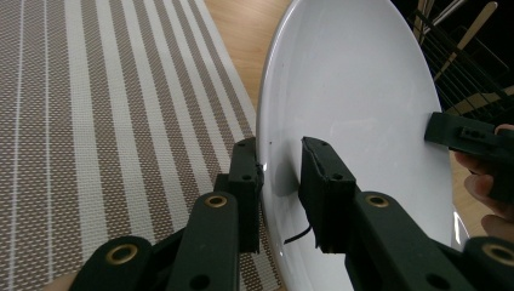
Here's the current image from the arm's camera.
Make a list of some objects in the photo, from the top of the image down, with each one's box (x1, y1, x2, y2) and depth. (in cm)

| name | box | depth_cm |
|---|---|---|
| striped woven placemat | [0, 0, 280, 290] | 17.8 |
| black wire dish rack | [406, 10, 514, 125] | 38.9 |

